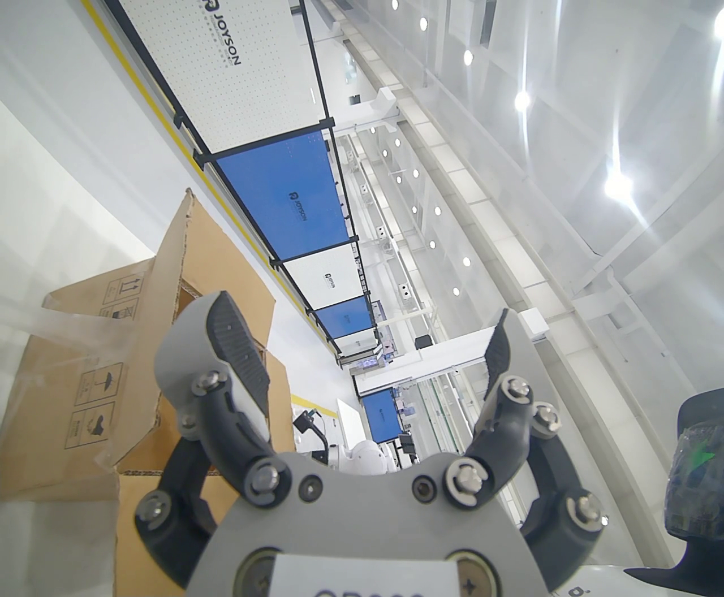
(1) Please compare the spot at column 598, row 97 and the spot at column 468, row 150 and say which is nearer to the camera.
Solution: spot at column 598, row 97
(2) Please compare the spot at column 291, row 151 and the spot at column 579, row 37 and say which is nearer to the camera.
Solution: spot at column 291, row 151
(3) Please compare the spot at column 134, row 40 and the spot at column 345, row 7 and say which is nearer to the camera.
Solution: spot at column 134, row 40
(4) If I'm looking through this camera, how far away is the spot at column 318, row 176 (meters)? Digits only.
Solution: 2.57
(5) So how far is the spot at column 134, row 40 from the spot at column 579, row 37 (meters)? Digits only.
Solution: 4.50
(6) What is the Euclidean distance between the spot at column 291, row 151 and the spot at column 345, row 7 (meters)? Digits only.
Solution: 9.06
